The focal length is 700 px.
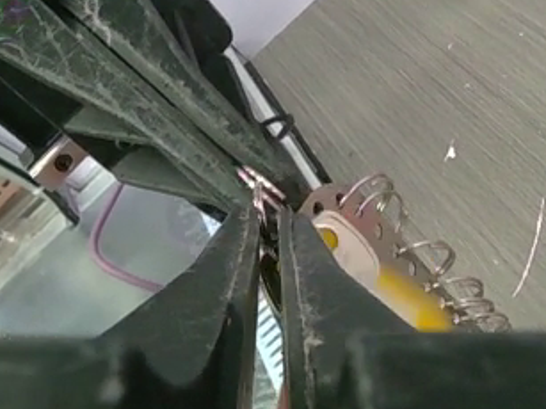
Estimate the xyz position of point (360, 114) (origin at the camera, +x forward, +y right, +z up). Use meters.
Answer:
(0.685, 0.086, 0.089)

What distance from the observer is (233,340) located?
8.2cm

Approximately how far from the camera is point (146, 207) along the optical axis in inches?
32.69

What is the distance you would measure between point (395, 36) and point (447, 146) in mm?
163

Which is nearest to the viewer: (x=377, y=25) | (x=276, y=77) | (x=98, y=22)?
(x=98, y=22)

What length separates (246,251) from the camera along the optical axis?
0.380ft

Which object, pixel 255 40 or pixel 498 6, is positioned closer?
pixel 498 6

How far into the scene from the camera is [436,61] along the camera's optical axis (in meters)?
0.655

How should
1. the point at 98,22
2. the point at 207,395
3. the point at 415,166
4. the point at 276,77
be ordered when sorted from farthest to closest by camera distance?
the point at 276,77
the point at 415,166
the point at 98,22
the point at 207,395

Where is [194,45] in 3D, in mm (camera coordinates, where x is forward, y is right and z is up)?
(212, -24, 49)

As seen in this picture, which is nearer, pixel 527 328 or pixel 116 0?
pixel 116 0

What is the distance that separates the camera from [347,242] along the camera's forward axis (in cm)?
16.5

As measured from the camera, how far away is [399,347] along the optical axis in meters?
0.035

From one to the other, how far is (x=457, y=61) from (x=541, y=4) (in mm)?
88

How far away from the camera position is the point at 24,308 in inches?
35.14

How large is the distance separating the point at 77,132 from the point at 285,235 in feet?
0.321

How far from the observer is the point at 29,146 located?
217 millimetres

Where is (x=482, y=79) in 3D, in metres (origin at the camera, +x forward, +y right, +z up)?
(0.610, 0.186, 0.111)

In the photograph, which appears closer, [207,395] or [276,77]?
[207,395]

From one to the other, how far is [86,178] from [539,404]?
94.1 centimetres

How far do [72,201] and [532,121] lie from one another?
0.604 m

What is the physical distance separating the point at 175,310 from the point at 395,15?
26.72 inches

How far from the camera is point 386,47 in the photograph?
70.8 cm
